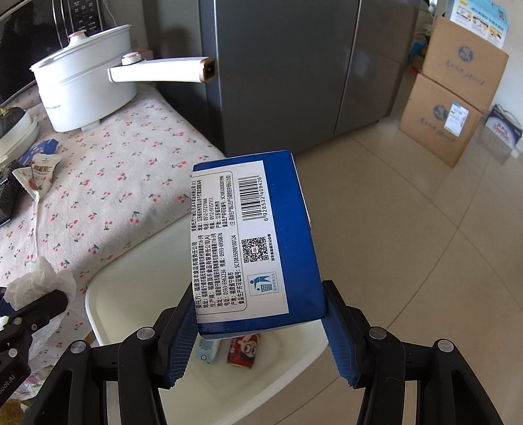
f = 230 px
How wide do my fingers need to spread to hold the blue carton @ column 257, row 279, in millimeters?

53 mm

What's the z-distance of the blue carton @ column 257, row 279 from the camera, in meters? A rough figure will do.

0.09 m

